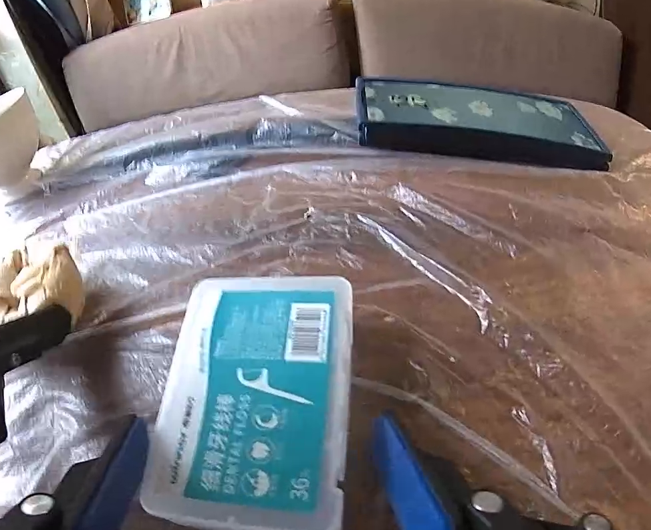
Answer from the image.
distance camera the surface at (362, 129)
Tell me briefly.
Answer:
21.5 cm or so.
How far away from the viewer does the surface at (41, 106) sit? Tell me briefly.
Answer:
Close to 114.8 cm.
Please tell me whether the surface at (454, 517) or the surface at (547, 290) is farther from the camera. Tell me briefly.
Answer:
The farther one is the surface at (547, 290).
